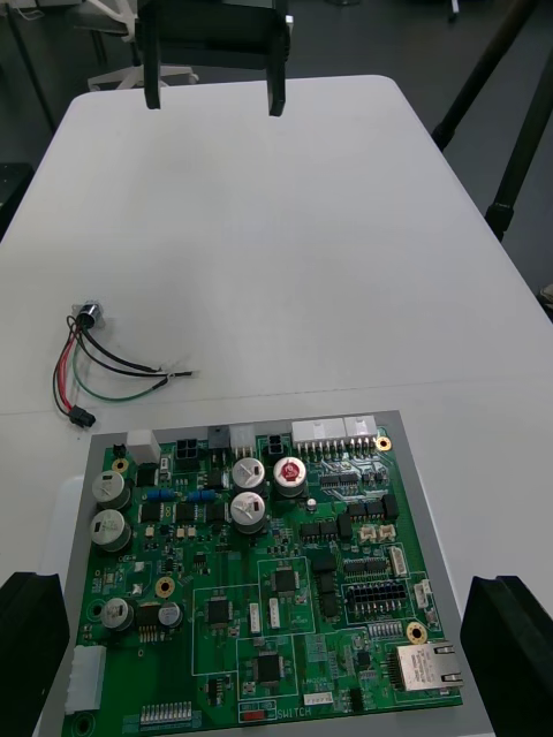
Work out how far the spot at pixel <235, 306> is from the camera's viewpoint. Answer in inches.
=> 22.0 inches
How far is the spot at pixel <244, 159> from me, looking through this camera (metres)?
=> 0.810 metres
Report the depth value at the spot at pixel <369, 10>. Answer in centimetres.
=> 398.8 centimetres
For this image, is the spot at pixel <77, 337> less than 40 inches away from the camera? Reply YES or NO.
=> YES
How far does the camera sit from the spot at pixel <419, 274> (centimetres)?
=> 58.9 centimetres
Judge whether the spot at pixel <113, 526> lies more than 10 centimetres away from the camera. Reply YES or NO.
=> YES
